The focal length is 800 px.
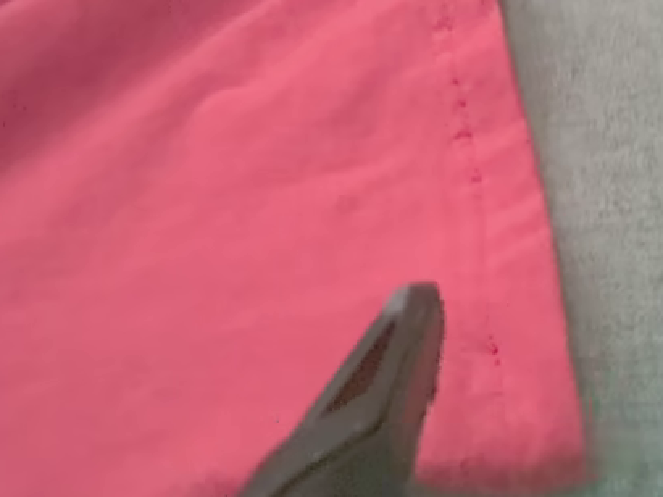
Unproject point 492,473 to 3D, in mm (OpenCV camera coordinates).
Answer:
(23, 33, 116)

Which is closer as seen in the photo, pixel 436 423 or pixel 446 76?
pixel 436 423

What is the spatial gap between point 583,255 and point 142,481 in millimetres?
79

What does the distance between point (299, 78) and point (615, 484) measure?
0.376 ft

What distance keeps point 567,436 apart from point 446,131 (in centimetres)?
7.1

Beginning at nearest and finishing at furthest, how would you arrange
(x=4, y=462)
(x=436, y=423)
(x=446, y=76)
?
(x=436, y=423) → (x=4, y=462) → (x=446, y=76)

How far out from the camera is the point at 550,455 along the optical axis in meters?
0.113

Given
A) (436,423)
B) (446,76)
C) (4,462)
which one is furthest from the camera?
(446,76)

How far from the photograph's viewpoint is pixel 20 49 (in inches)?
8.22

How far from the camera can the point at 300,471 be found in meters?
0.083

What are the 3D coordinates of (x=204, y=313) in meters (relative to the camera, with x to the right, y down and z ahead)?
(-0.021, 0.012, 0.156)

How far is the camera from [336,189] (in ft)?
0.539

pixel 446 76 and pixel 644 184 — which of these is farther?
pixel 446 76

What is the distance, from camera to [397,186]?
158 millimetres

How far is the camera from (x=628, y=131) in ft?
0.500

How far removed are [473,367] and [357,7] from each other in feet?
0.351

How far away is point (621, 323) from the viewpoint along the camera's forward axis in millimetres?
126

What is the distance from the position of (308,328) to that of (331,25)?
0.085 m

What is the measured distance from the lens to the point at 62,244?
0.180m

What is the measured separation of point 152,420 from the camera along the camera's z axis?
0.144 meters

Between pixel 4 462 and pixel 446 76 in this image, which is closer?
pixel 4 462

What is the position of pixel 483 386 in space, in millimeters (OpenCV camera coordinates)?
(23, 22, 124)

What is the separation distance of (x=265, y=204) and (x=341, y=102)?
0.028 m
